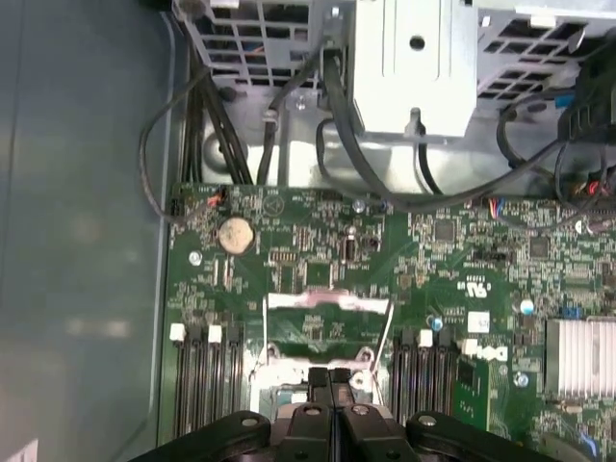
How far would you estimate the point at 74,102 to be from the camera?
0.130 m

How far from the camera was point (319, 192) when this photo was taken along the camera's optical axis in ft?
0.742

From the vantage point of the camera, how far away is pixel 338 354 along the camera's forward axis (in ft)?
0.726

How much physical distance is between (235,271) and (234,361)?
2.01 inches

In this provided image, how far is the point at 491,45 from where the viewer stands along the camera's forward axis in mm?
177

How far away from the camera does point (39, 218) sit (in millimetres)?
114

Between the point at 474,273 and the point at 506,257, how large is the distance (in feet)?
0.069

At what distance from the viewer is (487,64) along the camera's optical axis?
195 mm

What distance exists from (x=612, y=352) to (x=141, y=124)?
11.23 inches

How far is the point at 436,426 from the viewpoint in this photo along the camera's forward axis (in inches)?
4.10

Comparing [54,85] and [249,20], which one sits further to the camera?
[249,20]

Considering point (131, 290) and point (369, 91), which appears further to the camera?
point (131, 290)

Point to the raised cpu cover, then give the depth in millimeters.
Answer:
(328, 301), 218 millimeters

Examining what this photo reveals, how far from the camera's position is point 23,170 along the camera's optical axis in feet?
0.348

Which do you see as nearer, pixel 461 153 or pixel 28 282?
pixel 28 282

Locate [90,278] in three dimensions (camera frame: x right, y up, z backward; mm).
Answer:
(-82, -17, -146)

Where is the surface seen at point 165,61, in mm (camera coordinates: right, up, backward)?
(-78, 97, -211)

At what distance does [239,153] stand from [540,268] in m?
0.195
